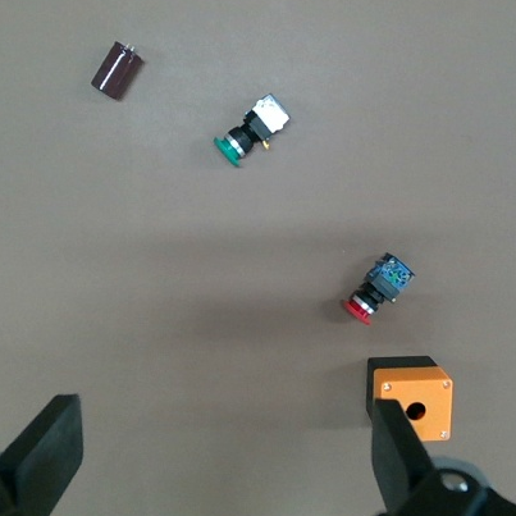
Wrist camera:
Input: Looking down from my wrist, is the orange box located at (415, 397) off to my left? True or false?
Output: false
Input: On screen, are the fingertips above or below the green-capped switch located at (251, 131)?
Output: below
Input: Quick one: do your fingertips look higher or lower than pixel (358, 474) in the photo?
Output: higher
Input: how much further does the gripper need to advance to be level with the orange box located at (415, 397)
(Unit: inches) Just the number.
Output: 13.4
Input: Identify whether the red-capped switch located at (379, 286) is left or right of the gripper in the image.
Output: right
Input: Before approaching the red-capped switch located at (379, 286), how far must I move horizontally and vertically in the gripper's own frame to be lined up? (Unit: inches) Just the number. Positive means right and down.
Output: 5.5, 1.8
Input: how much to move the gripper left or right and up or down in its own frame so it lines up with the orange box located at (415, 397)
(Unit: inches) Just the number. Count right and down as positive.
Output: 6.8, 6.3
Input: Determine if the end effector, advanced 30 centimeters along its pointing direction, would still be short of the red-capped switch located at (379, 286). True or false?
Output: true
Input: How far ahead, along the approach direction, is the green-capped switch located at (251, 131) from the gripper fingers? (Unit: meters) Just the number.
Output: 0.362
